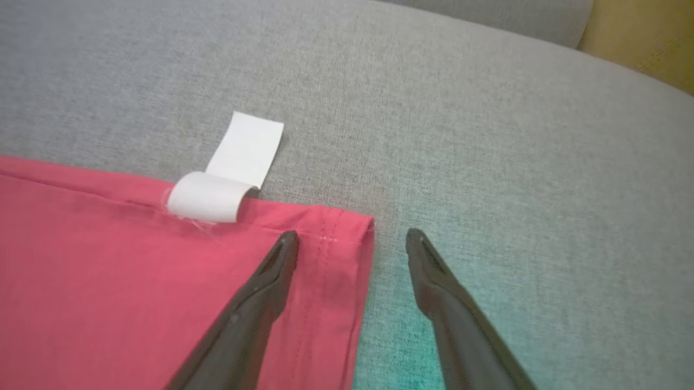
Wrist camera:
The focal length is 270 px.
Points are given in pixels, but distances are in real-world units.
[INFO] measured distance point [156, 131] to point [309, 161]: 7.1 cm
[INFO] point [236, 129] distance to camera: 12.4 cm
[INFO] lens-to-point [571, 39] distance: 29.5 cm
[INFO] camera range to point [538, 322]: 11.3 cm
